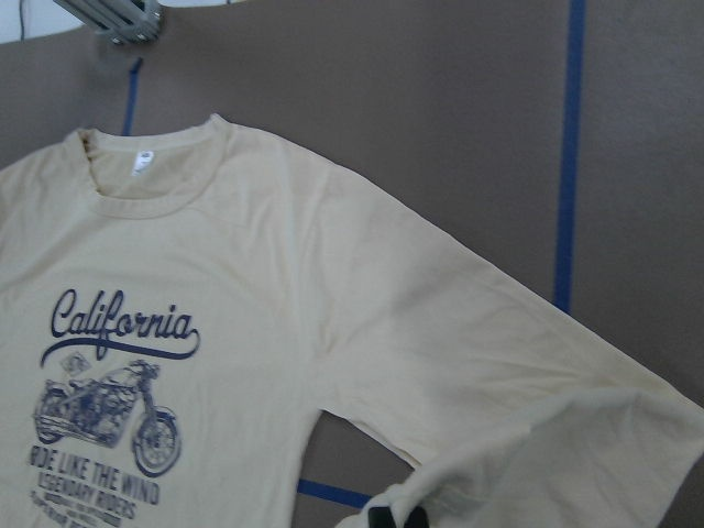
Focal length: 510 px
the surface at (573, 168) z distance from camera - 33.6 centimetres
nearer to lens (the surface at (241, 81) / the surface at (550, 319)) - The surface at (550, 319)
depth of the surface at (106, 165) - 50.0 centimetres
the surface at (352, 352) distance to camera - 36.0 centimetres
